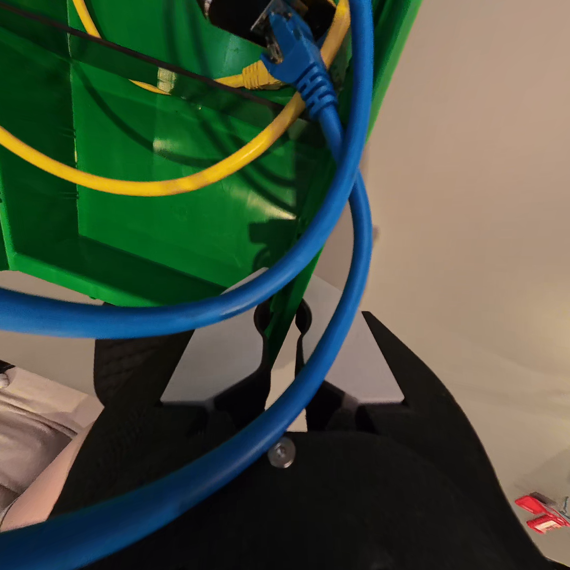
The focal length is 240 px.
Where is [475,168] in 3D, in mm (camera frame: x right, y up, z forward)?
(126, 77, 159)

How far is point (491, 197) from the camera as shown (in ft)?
0.54

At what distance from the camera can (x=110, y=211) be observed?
0.19 m

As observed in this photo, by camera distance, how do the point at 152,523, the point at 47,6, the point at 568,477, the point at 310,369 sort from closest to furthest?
the point at 152,523
the point at 310,369
the point at 47,6
the point at 568,477

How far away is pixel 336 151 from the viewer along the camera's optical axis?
0.252 feet

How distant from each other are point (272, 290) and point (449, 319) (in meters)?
0.20

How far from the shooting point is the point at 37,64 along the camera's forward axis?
0.485 feet

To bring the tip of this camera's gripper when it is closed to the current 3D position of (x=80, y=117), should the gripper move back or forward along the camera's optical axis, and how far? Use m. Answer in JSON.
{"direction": "forward", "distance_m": 0.026}

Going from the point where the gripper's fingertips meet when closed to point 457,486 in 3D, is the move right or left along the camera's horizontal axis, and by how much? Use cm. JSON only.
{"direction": "right", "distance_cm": 3.6}

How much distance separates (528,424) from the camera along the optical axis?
23.1 cm

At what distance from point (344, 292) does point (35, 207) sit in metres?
0.23

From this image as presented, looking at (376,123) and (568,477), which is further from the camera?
(568,477)

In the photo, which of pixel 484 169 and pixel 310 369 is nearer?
pixel 310 369

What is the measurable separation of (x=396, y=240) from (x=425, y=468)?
0.16m

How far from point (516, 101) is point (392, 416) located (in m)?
0.20

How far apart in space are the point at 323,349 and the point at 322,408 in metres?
0.02

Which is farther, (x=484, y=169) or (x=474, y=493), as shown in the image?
(x=484, y=169)

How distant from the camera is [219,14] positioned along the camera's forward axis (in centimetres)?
8.5

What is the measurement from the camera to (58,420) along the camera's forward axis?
357 mm

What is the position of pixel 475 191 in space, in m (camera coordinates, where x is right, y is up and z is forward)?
(0.130, 0.064, 0.164)

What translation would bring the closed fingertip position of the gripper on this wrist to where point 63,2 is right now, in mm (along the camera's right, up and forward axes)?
(-136, 168, 3)

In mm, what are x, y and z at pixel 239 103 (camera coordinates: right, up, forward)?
(-24, 95, 126)

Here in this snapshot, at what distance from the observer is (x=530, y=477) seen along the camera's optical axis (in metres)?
0.30

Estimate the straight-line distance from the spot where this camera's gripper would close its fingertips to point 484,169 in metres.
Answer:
0.15

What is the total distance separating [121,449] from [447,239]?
214 mm

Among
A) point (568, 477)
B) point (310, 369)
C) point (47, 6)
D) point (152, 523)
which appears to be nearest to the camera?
point (152, 523)

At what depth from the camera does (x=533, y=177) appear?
156mm
